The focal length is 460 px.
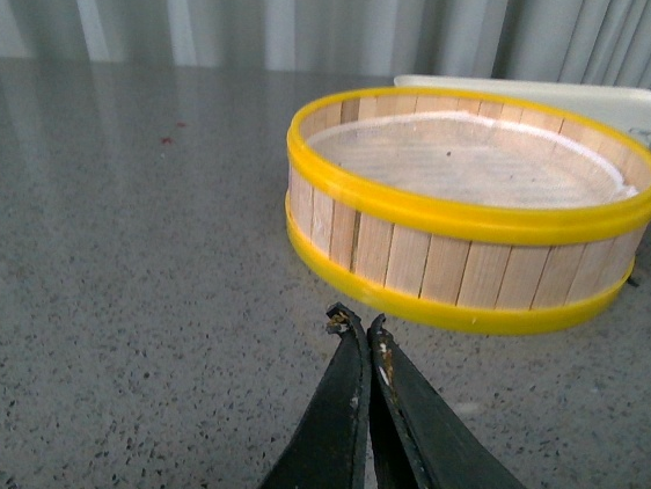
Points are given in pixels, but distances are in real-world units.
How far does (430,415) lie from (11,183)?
0.375 m

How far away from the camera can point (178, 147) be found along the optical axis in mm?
418

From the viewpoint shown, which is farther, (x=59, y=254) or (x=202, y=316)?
(x=59, y=254)

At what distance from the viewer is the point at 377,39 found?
0.710 m

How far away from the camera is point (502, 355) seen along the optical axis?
0.215 meters

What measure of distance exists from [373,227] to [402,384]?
0.142m

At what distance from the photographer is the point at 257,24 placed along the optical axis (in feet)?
2.318

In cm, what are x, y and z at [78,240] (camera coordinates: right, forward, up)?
(-15.1, 27.7, 0.2)

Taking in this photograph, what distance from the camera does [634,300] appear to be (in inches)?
10.09

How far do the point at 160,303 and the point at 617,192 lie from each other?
0.898 feet

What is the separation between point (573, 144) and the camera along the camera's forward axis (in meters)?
0.335

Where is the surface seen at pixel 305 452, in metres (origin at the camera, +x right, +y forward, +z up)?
(-0.003, 0.064, -0.029)

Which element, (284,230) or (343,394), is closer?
(343,394)

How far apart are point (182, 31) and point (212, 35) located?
1.76 inches

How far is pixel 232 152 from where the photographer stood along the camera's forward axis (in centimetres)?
41.3

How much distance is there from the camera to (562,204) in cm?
29.3

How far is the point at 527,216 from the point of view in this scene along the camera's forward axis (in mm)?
195

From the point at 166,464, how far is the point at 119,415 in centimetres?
3.0

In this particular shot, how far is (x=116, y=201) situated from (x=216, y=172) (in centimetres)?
8.4

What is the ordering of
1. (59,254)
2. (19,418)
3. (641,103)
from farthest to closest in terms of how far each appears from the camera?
(641,103) > (59,254) > (19,418)

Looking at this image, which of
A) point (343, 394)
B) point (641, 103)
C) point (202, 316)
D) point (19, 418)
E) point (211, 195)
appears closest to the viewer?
point (343, 394)

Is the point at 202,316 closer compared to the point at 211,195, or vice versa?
the point at 202,316

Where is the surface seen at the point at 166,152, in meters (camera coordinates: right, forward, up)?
(-0.141, 0.405, 0.081)
